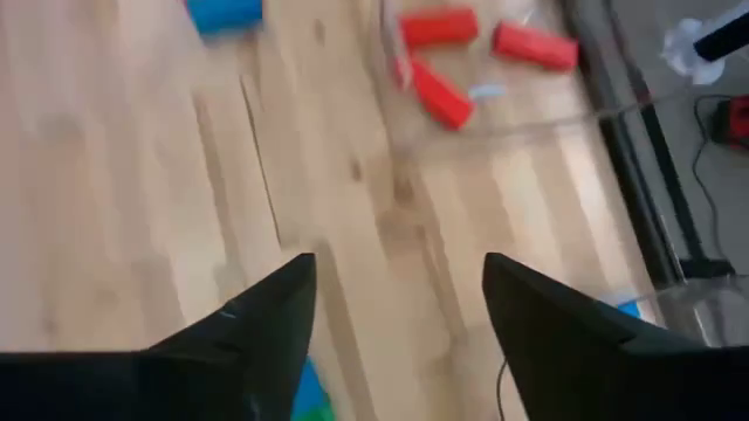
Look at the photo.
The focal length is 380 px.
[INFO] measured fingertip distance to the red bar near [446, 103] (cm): 28.6
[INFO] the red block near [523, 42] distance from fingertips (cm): 37.1
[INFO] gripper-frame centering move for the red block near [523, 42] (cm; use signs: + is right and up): (14.5, 7.8)
